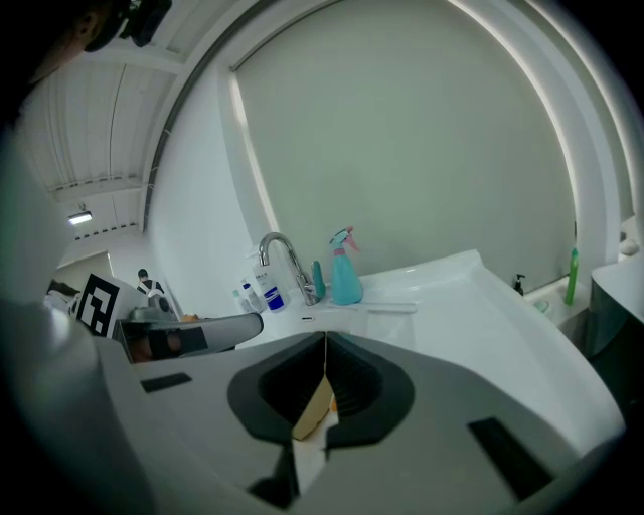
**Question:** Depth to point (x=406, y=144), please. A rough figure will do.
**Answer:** 46 centimeters

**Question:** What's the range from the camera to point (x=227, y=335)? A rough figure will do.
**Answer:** 11 centimeters

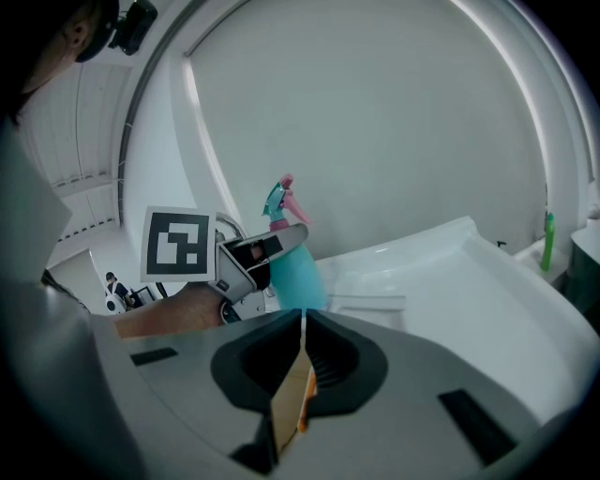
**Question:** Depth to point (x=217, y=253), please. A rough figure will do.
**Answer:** 11 centimeters

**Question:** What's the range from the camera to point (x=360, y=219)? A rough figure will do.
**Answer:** 48 centimeters

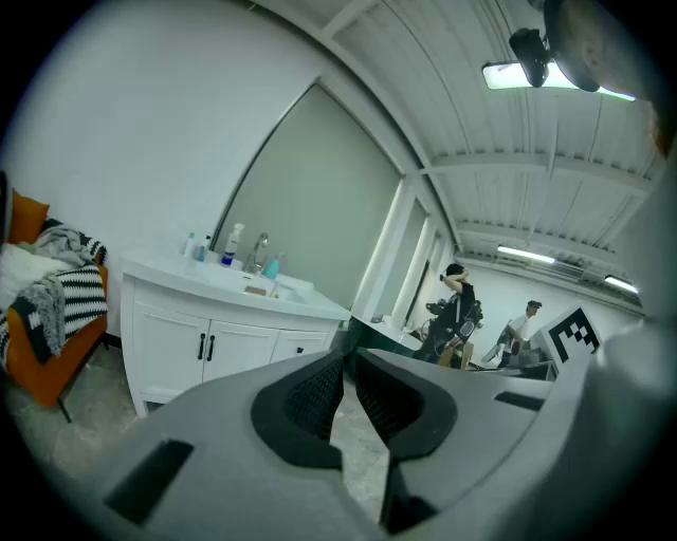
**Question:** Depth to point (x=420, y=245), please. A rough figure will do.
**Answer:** 263 centimeters

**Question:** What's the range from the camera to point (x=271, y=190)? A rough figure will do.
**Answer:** 109 centimeters

